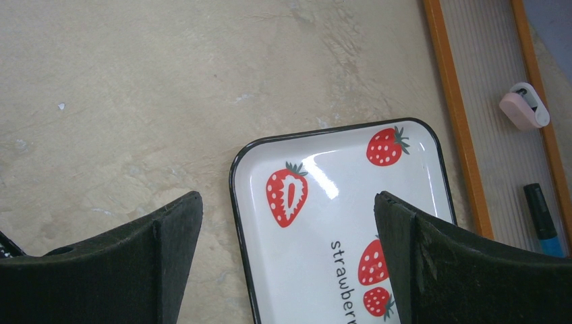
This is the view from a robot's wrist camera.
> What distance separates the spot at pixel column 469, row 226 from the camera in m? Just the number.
0.387
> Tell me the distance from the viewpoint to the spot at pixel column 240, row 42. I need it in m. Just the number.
0.315
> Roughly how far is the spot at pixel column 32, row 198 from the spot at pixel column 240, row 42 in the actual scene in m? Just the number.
0.240
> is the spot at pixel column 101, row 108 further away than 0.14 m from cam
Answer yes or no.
yes
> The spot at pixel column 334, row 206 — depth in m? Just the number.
0.326
